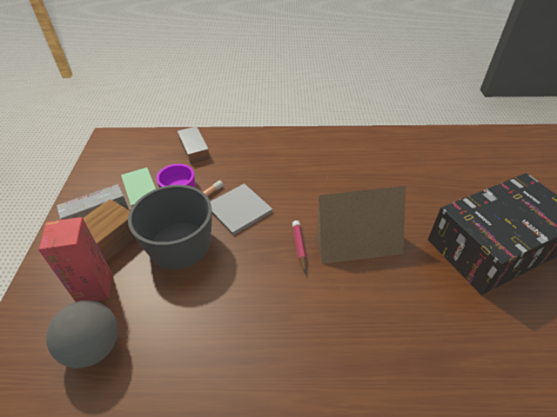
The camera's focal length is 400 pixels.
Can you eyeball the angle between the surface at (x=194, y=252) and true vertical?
10 degrees.
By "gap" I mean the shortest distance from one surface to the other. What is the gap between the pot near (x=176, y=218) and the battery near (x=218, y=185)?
4 cm.
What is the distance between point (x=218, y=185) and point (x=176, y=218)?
9 cm.
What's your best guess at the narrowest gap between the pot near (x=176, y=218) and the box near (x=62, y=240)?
4 cm.
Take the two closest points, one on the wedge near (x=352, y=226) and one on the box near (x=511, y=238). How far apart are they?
4 cm.
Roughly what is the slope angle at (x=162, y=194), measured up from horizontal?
83 degrees.
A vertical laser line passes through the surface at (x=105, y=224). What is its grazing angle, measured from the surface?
90 degrees.
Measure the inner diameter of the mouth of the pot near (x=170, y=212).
9 cm.
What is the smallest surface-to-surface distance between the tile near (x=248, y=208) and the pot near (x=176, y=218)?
2 cm.
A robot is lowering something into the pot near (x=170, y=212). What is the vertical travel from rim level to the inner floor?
6 cm.
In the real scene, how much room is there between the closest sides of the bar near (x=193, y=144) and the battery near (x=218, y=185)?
7 cm.
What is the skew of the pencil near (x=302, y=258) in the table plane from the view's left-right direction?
84 degrees.
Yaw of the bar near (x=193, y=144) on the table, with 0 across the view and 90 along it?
66 degrees.
